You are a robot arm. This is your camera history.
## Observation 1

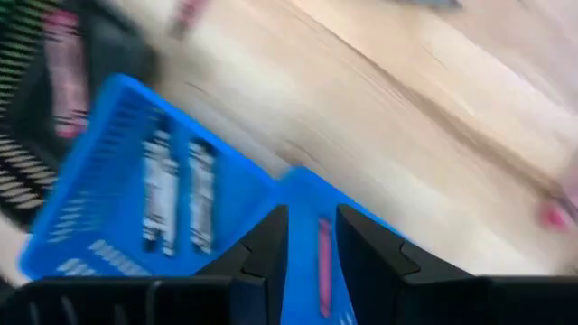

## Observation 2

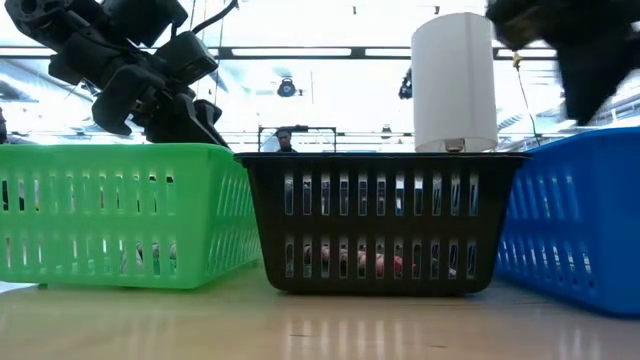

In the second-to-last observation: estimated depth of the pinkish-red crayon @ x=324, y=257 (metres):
0.22
